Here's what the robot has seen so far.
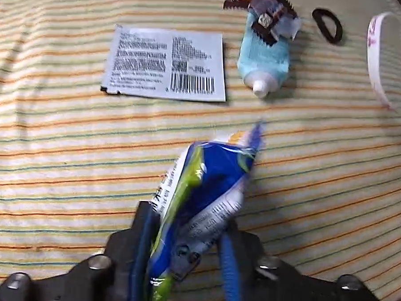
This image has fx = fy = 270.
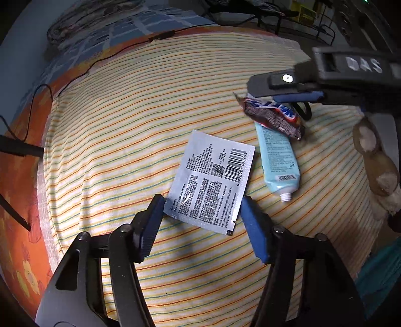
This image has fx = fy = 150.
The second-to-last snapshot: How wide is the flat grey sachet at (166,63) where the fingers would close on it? approx. 0.079 metres
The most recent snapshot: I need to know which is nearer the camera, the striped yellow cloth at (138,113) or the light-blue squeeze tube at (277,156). the light-blue squeeze tube
